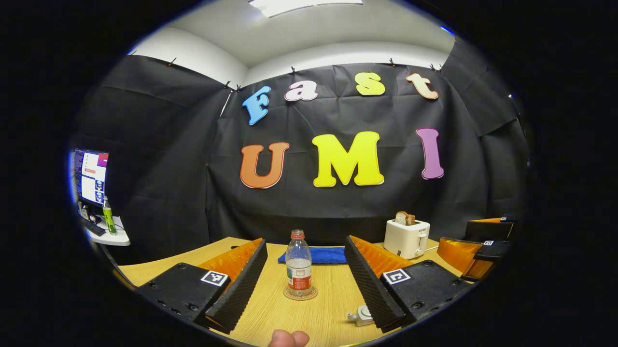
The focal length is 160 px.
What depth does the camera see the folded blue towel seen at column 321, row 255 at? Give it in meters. 0.521
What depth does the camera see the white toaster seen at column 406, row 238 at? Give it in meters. 0.410
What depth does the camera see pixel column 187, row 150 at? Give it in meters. 0.700
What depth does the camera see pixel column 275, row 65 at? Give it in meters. 1.256
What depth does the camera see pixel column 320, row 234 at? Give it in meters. 0.661
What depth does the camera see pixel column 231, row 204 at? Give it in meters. 0.773
